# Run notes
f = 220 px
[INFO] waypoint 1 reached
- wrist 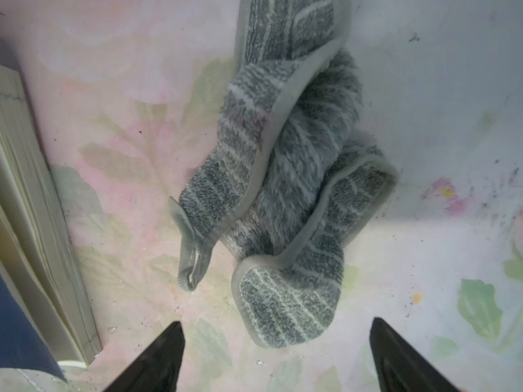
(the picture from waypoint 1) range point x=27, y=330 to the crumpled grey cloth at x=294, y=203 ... 0.192 m.
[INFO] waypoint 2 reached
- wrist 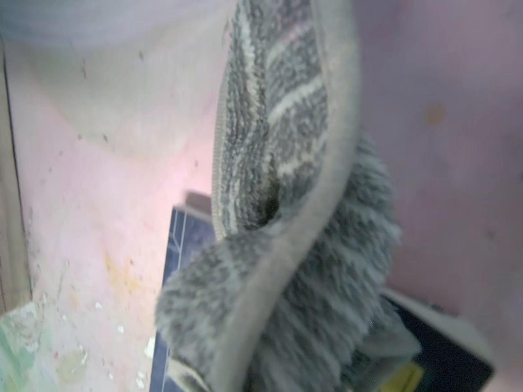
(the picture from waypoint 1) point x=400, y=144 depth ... 0.134 m.
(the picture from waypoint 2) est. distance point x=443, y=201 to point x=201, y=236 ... 0.101 m.
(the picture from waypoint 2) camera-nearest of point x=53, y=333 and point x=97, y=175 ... Point x=97, y=175.
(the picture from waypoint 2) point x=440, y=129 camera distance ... 0.072 m.
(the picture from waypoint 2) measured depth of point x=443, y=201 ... 0.075 m.
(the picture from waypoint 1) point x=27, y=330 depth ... 0.148 m.
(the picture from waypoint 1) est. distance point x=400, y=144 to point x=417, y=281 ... 0.090 m.
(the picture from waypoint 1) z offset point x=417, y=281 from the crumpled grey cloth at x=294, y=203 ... 0.049 m.
